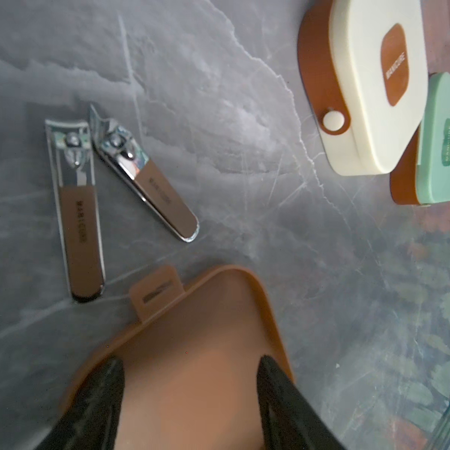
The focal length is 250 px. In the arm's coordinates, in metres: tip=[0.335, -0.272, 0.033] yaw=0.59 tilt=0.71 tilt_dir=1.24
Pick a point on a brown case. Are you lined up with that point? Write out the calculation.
Brown case: at (200, 338)
Going straight down, the gripper lands at: (171, 347)
Offset right in the picture: about 0.016 m
Offset up in the picture: about -0.001 m
Picture right, in the arm's axes = (cos(yaw), sin(yaw)) = (cos(0.59), sin(0.59)) = (0.831, 0.556)
Picture up, in the arm's axes = (-sin(yaw), cos(yaw)) = (-0.556, 0.831)
Move = offset right * picture right + offset up * picture up = 0.016 * (0.831, 0.556) + (-0.001) * (-0.556, 0.831) = (0.014, 0.008) m
New position = tip + move = (0.335, -0.272) + (0.014, 0.008) = (0.349, -0.264) m
Distance to move = sqrt(0.014^2 + 0.008^2) = 0.016 m
Lined up (within 0.02 m)? 0.016 < 0.02, so yes
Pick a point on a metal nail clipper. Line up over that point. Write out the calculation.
Metal nail clipper: at (80, 138)
Going straight down, the gripper lands at: (171, 347)
Offset right in the picture: about -0.036 m
Offset up in the picture: about 0.077 m
Picture right, in the arm's axes = (cos(yaw), sin(yaw)) = (cos(0.59), sin(0.59)) = (0.831, 0.556)
Picture up, in the arm's axes = (-sin(yaw), cos(yaw)) = (-0.556, 0.831)
Move = offset right * picture right + offset up * picture up = -0.036 * (0.831, 0.556) + 0.077 * (-0.556, 0.831) = (-0.073, 0.044) m
New position = tip + move = (0.335, -0.272) + (-0.073, 0.044) = (0.262, -0.228) m
Distance to move = sqrt((-0.073)^2 + 0.044^2) = 0.085 m
Lined up before moving (within 0.02 m)? 0.085 >= 0.02, so no
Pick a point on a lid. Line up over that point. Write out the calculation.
Lid: at (445, 113)
Going straight down, the gripper lands at: (171, 347)
Offset right in the picture: about 0.260 m
Offset up in the picture: about 0.135 m
Picture right, in the arm's axes = (cos(yaw), sin(yaw)) = (cos(0.59), sin(0.59)) = (0.831, 0.556)
Picture up, in the arm's axes = (-sin(yaw), cos(yaw)) = (-0.556, 0.831)
Move = offset right * picture right + offset up * picture up = 0.260 * (0.831, 0.556) + 0.135 * (-0.556, 0.831) = (0.141, 0.257) m
New position = tip + move = (0.335, -0.272) + (0.141, 0.257) = (0.476, -0.015) m
Distance to move = sqrt(0.141^2 + 0.257^2) = 0.293 m
Lined up before moving (within 0.02 m)? 0.293 >= 0.02, so no
